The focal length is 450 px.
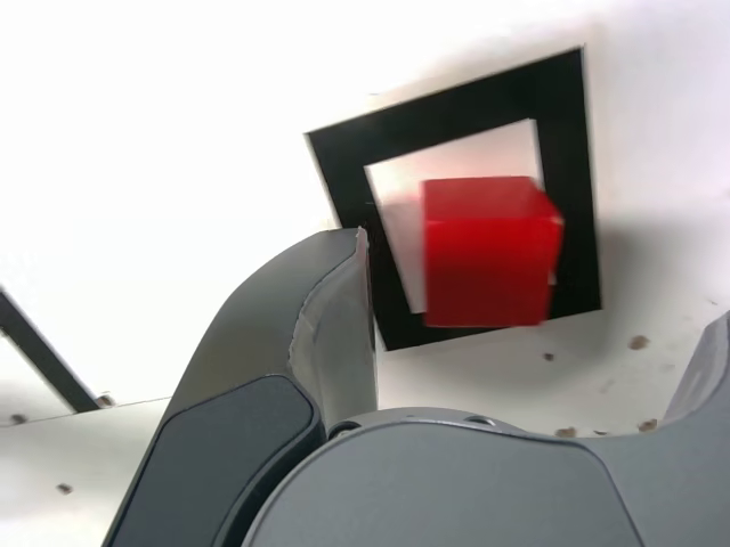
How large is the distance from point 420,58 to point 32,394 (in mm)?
271

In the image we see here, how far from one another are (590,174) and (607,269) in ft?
0.140

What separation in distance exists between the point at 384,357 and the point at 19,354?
196 millimetres

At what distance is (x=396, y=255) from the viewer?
0.613 ft

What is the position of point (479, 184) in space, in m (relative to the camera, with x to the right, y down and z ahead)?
(0.043, -0.033, 0.161)

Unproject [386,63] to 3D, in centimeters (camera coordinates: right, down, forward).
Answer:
(0.8, -7.2, 15.0)

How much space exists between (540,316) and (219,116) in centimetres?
13.4

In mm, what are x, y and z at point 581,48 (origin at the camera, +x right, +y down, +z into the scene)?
(71, -73, 143)

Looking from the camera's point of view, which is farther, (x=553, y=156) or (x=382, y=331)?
(x=382, y=331)

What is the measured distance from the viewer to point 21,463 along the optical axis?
0.940 ft

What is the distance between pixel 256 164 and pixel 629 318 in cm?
17.0

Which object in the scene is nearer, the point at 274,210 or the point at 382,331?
the point at 274,210

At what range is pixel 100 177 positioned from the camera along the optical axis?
18.1cm

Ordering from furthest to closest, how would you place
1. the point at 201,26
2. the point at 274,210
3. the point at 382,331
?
the point at 382,331 → the point at 274,210 → the point at 201,26

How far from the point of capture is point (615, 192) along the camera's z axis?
0.165 m

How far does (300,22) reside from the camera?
0.480 feet

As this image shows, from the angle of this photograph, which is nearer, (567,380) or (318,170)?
(318,170)

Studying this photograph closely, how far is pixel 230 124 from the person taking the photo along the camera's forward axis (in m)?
0.165

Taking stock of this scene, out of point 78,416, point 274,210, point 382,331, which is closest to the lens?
point 274,210

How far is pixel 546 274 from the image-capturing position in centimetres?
13.9

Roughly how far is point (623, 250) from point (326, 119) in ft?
0.417

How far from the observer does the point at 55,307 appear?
21.7cm

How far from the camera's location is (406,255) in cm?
18.6
